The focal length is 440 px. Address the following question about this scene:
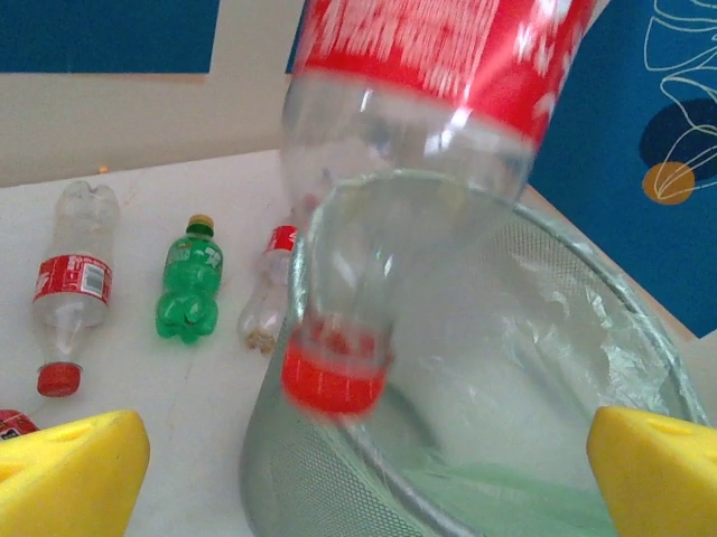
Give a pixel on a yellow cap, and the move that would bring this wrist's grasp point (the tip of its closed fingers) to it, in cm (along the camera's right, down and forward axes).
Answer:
[201,219], offset (-19.3, -9.3, 43.8)

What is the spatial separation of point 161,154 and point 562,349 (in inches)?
23.03

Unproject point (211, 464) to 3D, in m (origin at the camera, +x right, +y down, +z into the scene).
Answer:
(-0.136, 0.181, 0.401)

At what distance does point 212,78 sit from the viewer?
1.964 feet

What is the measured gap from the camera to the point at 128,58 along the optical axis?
20.08 inches

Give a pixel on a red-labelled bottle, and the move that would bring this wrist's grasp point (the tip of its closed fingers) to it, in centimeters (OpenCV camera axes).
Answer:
(70,285), offset (-26.4, -1.8, 30.3)

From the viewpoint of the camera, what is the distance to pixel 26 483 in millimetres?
64

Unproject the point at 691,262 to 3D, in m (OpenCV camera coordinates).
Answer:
(0.467, -0.008, 0.612)

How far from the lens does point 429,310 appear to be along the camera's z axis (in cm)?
38.2

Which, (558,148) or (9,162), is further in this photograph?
(558,148)

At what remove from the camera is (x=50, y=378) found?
1.183ft

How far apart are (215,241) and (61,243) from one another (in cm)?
17.9

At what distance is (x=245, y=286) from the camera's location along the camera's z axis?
0.55m

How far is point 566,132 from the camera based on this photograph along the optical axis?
0.68m

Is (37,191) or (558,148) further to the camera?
(558,148)

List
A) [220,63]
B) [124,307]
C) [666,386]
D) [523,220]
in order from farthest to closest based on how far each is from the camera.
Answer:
[220,63]
[124,307]
[523,220]
[666,386]

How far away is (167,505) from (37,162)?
43.4 cm

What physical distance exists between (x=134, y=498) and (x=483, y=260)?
1.022 ft

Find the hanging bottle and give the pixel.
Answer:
[436,78]

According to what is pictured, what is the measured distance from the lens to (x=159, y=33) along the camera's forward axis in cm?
51.1
